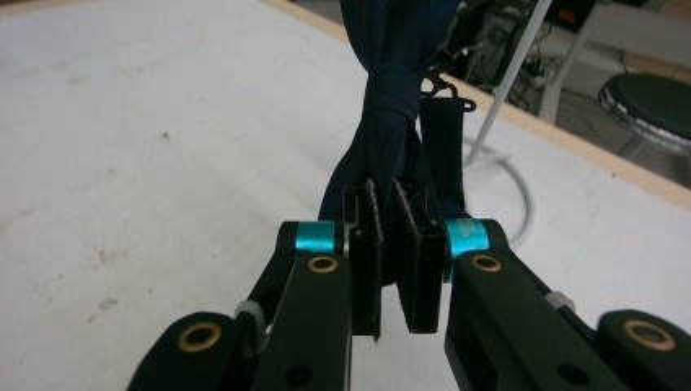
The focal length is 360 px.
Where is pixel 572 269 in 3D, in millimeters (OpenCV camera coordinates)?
(153, 50, 237)

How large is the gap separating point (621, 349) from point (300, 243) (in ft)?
0.203

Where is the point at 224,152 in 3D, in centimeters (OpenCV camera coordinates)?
(-9.6, -3.4, 28.1)

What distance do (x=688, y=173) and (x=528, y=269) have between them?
1.686 meters

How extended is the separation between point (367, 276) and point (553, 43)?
2523 millimetres

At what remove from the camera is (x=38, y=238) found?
21.5 centimetres

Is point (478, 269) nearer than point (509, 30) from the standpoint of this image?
Yes

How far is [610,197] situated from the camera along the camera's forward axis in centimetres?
28.7

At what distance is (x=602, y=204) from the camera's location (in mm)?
281

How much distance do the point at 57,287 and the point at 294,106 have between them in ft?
0.730

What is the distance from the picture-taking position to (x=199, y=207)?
242 mm

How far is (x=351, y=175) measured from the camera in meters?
0.121

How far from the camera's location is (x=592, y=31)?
1.453 m

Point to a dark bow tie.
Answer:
[391, 90]

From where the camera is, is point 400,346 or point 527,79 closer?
point 400,346

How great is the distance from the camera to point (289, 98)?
1.116ft

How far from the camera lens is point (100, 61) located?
358 mm

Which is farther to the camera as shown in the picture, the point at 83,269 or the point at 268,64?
the point at 268,64
